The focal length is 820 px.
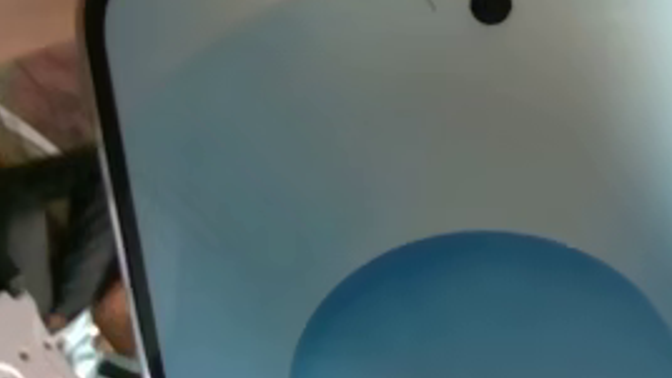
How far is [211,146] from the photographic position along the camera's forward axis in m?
0.08

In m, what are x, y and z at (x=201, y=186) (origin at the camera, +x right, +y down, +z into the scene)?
(-0.012, 0.000, 0.081)

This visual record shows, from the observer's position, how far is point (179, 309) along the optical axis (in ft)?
0.28

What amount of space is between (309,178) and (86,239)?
72.16 inches

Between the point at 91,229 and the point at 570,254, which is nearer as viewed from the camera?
the point at 570,254

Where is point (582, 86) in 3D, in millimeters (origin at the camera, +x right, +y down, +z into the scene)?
(22, -9, 70)

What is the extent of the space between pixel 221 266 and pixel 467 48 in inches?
1.29

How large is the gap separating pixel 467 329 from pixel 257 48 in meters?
0.03

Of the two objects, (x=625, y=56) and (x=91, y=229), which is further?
(x=91, y=229)

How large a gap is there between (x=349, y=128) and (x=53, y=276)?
183.3cm

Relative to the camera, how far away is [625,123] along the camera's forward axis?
71 millimetres

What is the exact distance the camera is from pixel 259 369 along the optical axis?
0.09m

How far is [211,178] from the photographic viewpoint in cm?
8.1

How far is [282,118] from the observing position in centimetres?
7.7

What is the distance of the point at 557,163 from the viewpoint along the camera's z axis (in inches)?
2.89

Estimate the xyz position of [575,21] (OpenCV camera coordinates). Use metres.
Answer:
(0.021, -0.015, 0.069)

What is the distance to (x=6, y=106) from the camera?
2445mm

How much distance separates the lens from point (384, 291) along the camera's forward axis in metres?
0.08

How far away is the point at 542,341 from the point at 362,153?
0.03 meters

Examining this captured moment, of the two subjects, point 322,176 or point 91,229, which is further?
point 91,229
